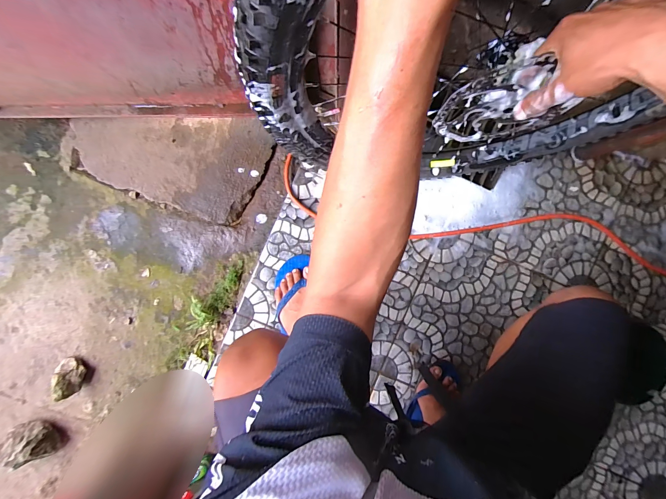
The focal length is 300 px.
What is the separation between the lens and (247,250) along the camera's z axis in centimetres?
77.3

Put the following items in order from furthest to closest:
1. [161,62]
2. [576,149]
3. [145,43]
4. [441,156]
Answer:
[576,149]
[441,156]
[161,62]
[145,43]

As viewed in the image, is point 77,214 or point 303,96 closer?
point 303,96

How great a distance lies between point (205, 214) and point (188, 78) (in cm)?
30.4

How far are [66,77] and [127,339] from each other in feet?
1.964

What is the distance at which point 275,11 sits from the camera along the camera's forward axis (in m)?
0.259

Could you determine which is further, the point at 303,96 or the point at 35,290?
the point at 35,290

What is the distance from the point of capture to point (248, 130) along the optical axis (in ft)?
2.503

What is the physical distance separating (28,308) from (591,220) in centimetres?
144.2

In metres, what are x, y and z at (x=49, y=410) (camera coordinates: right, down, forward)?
(-0.706, 0.404, 0.757)

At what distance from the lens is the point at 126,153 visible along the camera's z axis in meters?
0.753

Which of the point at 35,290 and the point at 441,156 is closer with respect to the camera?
the point at 441,156

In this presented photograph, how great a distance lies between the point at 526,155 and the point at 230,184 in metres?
0.691

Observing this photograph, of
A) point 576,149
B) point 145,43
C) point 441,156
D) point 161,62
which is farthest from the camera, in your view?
point 576,149

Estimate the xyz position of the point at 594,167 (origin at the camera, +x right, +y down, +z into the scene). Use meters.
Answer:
(0.669, -0.210, 0.753)

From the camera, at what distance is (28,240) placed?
754mm

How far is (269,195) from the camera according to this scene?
0.769 m

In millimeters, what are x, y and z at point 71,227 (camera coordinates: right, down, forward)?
(-656, -55, 763)

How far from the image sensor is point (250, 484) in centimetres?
19.2

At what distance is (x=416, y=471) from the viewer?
260 mm

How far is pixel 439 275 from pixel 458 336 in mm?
165

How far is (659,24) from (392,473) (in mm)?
414

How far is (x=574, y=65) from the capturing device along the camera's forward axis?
0.916 feet
